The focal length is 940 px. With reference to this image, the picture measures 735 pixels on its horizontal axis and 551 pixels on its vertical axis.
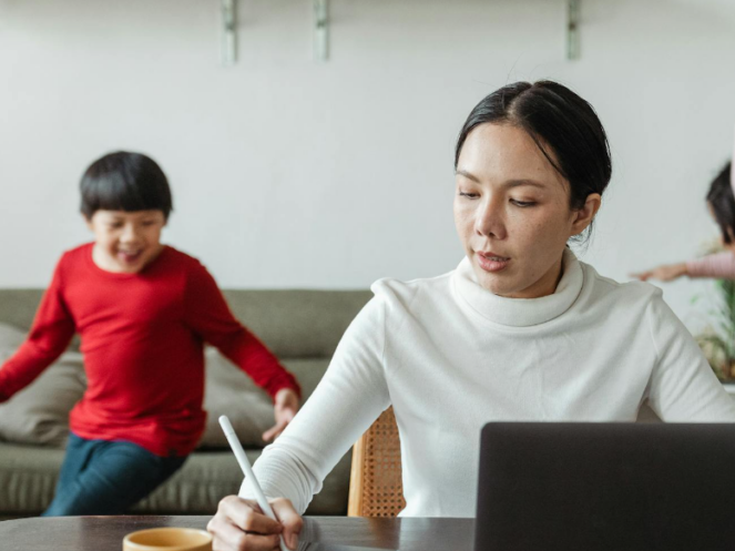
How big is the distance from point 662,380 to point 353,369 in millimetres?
400

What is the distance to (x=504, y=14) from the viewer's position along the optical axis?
9.85 ft

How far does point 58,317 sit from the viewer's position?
6.60ft

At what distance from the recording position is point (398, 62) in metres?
3.06

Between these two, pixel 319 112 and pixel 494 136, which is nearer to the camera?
pixel 494 136

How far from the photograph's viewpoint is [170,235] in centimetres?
319

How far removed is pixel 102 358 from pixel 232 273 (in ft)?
4.11

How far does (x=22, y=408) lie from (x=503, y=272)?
75.7 inches

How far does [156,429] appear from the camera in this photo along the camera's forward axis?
1.92 m

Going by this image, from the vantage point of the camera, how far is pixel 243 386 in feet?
9.34

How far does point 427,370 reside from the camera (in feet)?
3.99

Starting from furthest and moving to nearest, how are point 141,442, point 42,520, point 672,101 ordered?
1. point 672,101
2. point 141,442
3. point 42,520

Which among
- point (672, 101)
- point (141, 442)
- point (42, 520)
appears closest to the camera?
point (42, 520)

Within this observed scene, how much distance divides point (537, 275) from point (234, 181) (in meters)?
2.09

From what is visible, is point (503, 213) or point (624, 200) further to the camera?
point (624, 200)

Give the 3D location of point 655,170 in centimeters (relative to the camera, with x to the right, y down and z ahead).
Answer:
(93, -34, 301)

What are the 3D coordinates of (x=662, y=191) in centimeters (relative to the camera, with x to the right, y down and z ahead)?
(96, -27, 301)

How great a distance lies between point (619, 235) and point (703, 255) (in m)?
0.27

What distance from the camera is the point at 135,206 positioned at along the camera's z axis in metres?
1.91

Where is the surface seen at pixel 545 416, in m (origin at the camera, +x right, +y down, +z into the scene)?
(0.23, 0.18, 1.18)

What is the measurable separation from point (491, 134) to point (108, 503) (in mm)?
1164

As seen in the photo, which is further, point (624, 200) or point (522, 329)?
point (624, 200)

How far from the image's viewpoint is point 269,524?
3.02 feet
